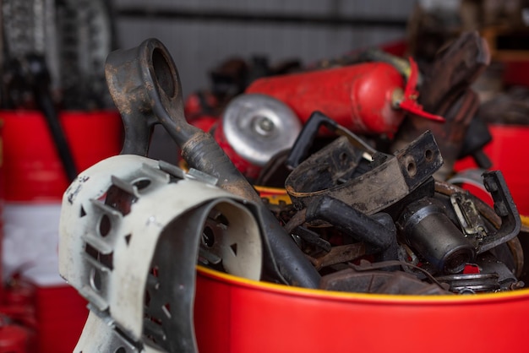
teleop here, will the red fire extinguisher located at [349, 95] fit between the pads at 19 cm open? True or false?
true
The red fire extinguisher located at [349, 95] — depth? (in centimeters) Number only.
166
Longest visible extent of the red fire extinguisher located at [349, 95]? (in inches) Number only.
13
